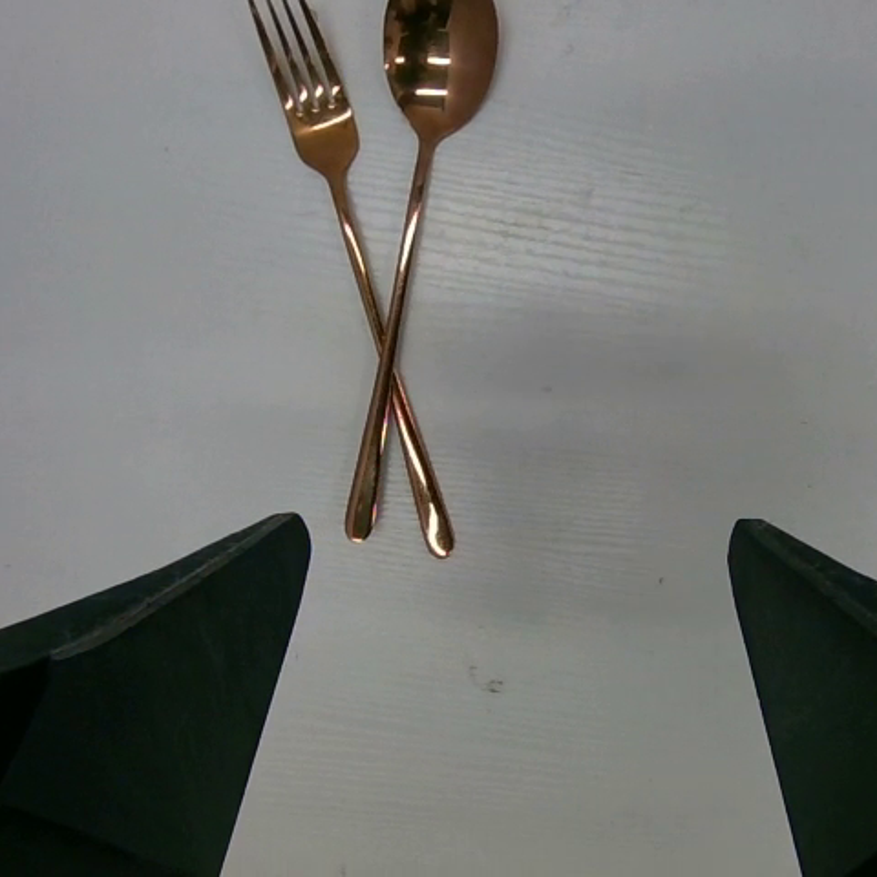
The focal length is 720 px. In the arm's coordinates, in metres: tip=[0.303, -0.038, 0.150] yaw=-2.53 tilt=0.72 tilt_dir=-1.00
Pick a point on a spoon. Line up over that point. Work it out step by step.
Spoon: at (439, 41)
Where the gripper would land: (518, 435)
Error right in the image ≈ -0.026 m
Error up in the image ≈ 0.135 m
Image right, in the arm's axes = (cos(yaw), sin(yaw)) = (cos(-2.53), sin(-2.53)) = (-0.819, -0.574)
Image up, in the arm's axes = (-sin(yaw), cos(yaw)) = (0.574, -0.819)
Move = error right · image right + error up · image up = -0.026 · (-0.819, -0.574) + 0.135 · (0.574, -0.819) = (0.099, -0.096) m
New position = tip + move = (0.303, -0.038) + (0.099, -0.096) = (0.402, -0.134) m
Length of the move = √(0.099² + (-0.096)²) = 0.138 m
Lined up already (within 0.02 m)? 0.138 ≥ 0.02, so no
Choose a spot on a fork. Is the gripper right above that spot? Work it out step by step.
Fork: at (322, 123)
Where the gripper would land: (518, 435)
Error right in the image ≈ -0.072 m
Error up in the image ≈ 0.115 m
Image right, in the arm's axes = (cos(yaw), sin(yaw)) = (cos(-2.53), sin(-2.53)) = (-0.819, -0.574)
Image up, in the arm's axes = (-sin(yaw), cos(yaw)) = (0.574, -0.819)
Move = error right · image right + error up · image up = -0.072 · (-0.819, -0.574) + 0.115 · (0.574, -0.819) = (0.125, -0.053) m
New position = tip + move = (0.303, -0.038) + (0.125, -0.053) = (0.428, -0.091) m
Length of the move = √(0.125² + (-0.053)²) = 0.136 m
Lined up (within 0.02 m)? 0.136 ≥ 0.02, so no
